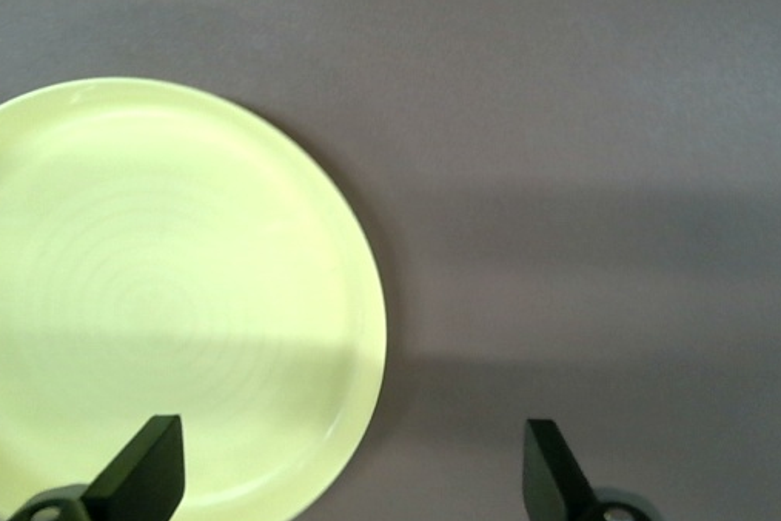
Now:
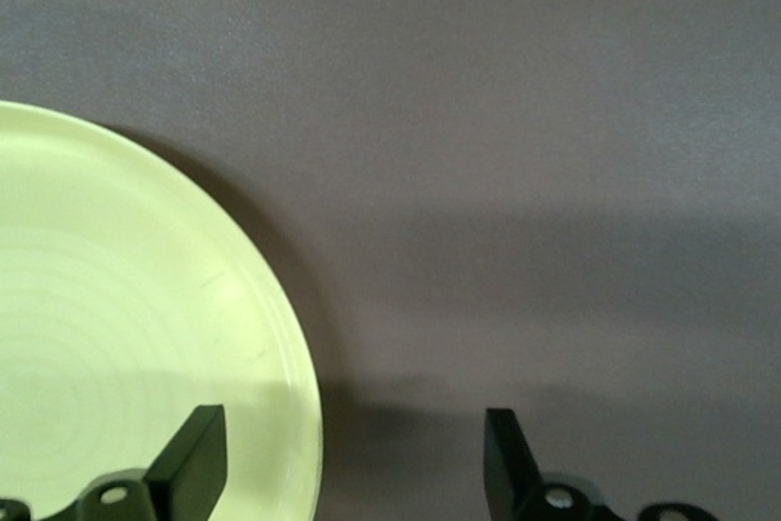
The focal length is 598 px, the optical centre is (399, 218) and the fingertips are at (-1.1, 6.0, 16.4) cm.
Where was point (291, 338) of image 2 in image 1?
[365, 271]
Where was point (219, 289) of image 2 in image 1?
[306, 227]
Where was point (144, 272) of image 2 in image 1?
[245, 213]
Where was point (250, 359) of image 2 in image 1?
[331, 290]
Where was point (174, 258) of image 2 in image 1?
[270, 200]
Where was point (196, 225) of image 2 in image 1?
[288, 176]
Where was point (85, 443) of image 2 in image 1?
[197, 346]
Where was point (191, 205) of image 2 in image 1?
[285, 158]
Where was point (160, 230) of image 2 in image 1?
[259, 179]
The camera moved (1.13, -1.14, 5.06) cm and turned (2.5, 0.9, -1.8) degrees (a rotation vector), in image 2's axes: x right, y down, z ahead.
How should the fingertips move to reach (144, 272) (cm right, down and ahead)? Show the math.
Match in image 1: (245, 213)
Lens distortion: small
With the camera's turn undone = (245, 213) rotated by (-2.5, -0.9, 1.8) degrees = (235, 234)
Disparity in x = 235 - 144 = 91 px
Pixels from centre = 235 - 399 = -164 px
Depth = (focal length × move right - pixels from centre × move ahead) / disparity = (598 × 1.13 - (-164) × 5.06) / 91 = (675.74 - (-829.84)) / 91 = 1505.58 / 91 = 16.5 cm
Right of the camera = (x - centre x) × depth / focal length = (144 - 399) × 16.5 / 598 = -7.0 cm
Down from the camera = (y - centre y) × depth / focal length = (272 - 218) × 16.5 / 598 = 1.5 cm
Offset = (right, down, depth) - fingertips = (-7.0, 1.5, 16.5) - (-1.1, 6.0, 16.4) = (-5.9, -4.5, 0.1) cm
Between the fingers? no
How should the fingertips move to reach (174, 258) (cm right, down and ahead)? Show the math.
Match in image 1: (270, 200)
Lens distortion: small
With the camera's turn undone = (270, 200) rotated by (-2.5, -0.9, 1.8) degrees = (260, 222)
Disparity in x = 260 - 174 = 86 px
Pixels from centre = 260 - 399 = -139 px
Depth = (focal length × move right - pixels from centre × move ahead) / disparity = (598 × 1.13 - (-139) × 5.06) / 86 = (675.74 - (-703.34)) / 86 = 1379.08 / 86 = 16.0 cm
Right of the camera = (x - centre x) × depth / focal length = (174 - 399) × 16.0 / 598 = -6.0 cm
Down from the camera = (y - centre y) × depth / focal length = (258 - 218) × 16.0 / 598 = 1.1 cm
Offset = (right, down, depth) - fingertips = (-6.0, 1.1, 16.0) - (-1.1, 6.0, 16.4) = (-4.9, -4.9, -0.4) cm
Between the fingers? no
